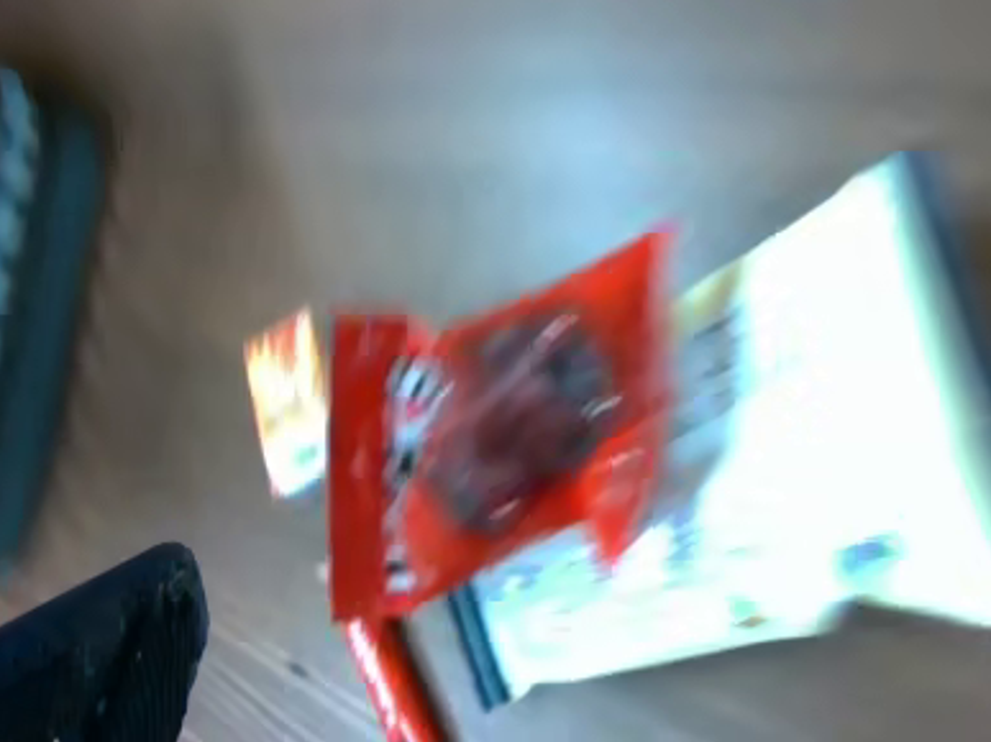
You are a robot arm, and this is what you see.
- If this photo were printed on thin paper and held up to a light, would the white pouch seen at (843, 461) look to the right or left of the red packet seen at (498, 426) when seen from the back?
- Left
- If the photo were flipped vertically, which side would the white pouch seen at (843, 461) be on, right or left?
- Right
